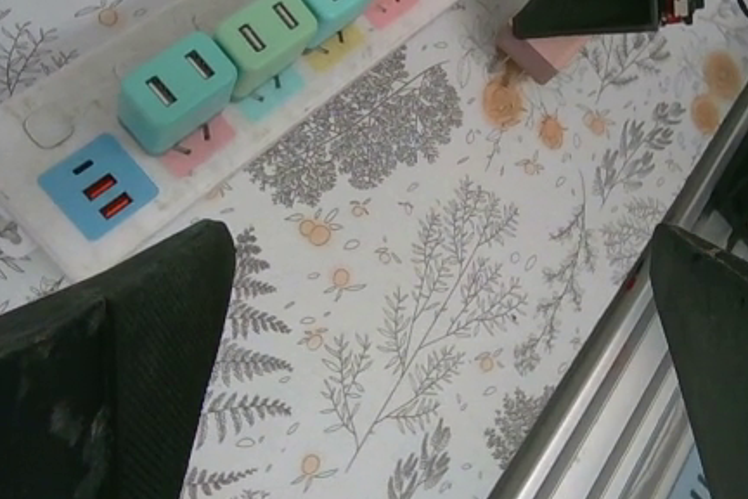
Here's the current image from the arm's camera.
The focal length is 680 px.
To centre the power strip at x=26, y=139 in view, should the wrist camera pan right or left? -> left
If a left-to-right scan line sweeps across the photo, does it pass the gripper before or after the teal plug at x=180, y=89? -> after
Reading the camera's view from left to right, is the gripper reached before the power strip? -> no
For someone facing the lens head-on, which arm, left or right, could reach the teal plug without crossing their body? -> right
